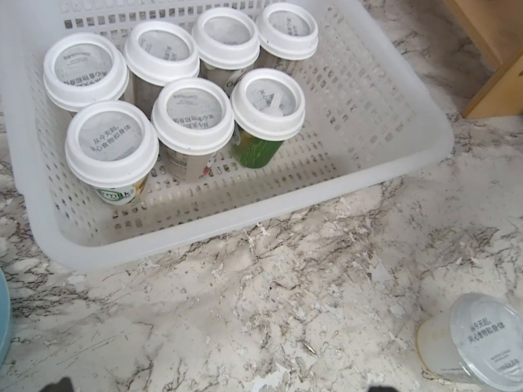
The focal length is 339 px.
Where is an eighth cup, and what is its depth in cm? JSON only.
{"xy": [482, 346], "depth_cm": 27.0}
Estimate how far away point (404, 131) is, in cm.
31.4
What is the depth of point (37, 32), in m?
0.30
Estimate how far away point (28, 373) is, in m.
0.26
